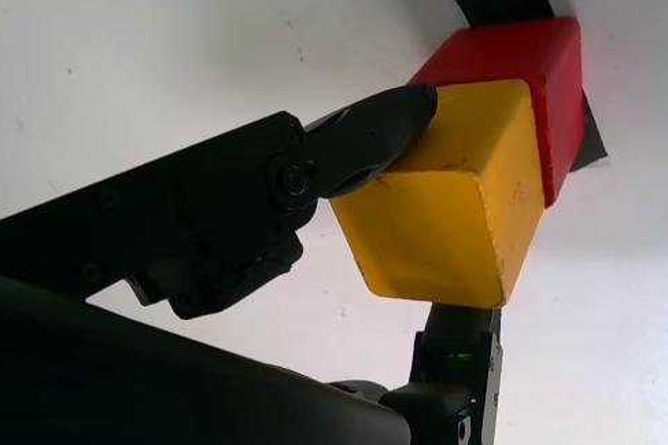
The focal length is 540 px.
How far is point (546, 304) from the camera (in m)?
0.279
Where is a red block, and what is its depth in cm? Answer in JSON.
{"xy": [538, 54], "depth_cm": 16.4}
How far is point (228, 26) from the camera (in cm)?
25.0
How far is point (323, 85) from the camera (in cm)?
24.8
